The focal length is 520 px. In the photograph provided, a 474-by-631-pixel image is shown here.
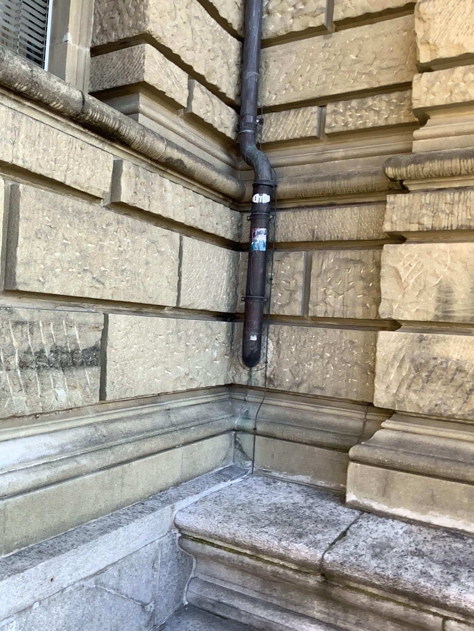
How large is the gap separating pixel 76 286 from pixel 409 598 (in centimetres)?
198

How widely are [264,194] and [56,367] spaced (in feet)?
6.53

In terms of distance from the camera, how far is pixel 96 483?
2.45 metres

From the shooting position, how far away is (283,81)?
3752mm

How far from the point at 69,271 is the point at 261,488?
1685 mm

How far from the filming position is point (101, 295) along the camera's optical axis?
253cm

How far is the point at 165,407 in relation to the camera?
3.11m

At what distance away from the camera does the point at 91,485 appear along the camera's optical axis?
242 cm

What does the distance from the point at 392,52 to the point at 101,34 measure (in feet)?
6.01

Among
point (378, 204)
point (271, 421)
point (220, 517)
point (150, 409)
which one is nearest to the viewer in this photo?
point (220, 517)

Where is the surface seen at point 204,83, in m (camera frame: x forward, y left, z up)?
(3.41, 0.20, 1.47)

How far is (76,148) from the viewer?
2.39 m

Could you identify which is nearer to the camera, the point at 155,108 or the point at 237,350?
the point at 155,108

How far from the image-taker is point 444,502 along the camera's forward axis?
2697 mm

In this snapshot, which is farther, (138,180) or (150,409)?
(150,409)

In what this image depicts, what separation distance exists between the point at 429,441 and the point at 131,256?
6.20 feet

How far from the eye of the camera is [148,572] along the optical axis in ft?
8.48

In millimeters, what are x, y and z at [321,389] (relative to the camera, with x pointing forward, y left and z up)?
(3404, -553, -528)

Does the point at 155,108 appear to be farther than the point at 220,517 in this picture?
Yes

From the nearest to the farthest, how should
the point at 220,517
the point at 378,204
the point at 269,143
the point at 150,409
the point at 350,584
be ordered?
the point at 350,584 < the point at 220,517 < the point at 150,409 < the point at 378,204 < the point at 269,143

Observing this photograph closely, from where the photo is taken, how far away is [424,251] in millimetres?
2943

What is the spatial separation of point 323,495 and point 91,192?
6.96ft

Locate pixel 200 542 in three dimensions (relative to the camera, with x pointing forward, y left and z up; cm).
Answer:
(271, 19, -122)
